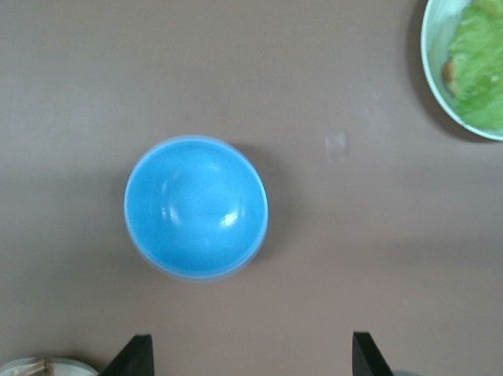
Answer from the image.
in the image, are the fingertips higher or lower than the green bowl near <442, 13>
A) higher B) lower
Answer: B) lower
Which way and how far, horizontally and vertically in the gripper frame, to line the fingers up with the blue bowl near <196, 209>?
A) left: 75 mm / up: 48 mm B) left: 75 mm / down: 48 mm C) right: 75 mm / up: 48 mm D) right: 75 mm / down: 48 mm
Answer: A) left: 75 mm / up: 48 mm
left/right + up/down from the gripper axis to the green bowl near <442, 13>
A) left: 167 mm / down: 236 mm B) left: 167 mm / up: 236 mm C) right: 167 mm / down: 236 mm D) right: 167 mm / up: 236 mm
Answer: D) right: 167 mm / up: 236 mm
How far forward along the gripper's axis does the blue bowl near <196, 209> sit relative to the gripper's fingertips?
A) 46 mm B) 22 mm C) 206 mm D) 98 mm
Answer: C) 206 mm
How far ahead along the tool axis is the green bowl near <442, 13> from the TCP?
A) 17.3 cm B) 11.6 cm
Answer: A) 17.3 cm
